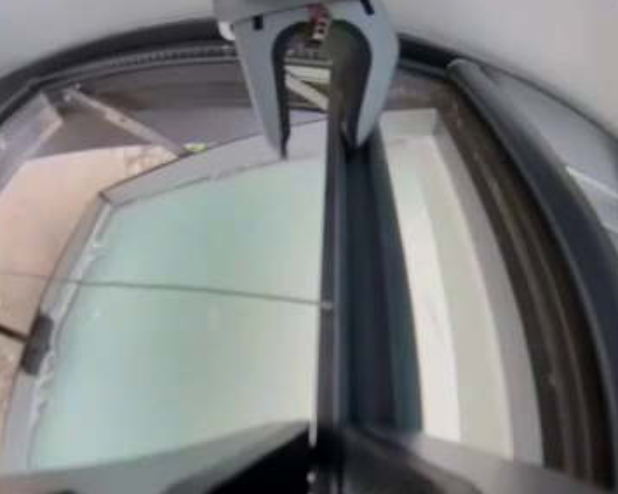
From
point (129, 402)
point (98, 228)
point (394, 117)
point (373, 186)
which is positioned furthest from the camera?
point (98, 228)

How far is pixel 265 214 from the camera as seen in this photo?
41.5cm

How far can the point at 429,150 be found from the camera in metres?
0.406

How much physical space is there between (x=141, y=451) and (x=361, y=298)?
0.335 meters

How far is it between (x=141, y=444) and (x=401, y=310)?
34.7 cm

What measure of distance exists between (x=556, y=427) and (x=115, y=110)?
757mm

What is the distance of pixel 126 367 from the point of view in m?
0.306

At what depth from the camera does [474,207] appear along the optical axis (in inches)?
10.65

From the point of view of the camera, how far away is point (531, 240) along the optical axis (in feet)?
0.562

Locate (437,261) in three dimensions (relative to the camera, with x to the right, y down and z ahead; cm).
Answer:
(14.7, 1.4, 28.1)

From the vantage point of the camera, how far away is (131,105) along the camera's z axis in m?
0.454

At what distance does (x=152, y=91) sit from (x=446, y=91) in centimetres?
49.4

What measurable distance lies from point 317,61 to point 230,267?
33.1cm

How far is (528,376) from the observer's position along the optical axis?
0.151 m

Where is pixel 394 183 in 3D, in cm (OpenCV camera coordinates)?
(12.5, -9.7, 38.2)

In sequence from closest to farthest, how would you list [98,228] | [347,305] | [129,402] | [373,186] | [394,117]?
1. [347,305]
2. [373,186]
3. [129,402]
4. [394,117]
5. [98,228]

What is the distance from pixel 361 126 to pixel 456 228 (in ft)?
0.650

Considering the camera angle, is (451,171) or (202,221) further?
(202,221)

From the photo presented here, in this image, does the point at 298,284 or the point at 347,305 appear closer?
the point at 347,305

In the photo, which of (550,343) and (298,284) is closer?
(550,343)

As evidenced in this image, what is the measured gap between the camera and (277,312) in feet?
0.995

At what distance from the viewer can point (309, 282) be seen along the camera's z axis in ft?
1.035

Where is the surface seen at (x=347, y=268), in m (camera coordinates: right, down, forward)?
(0.020, 0.011, 0.137)
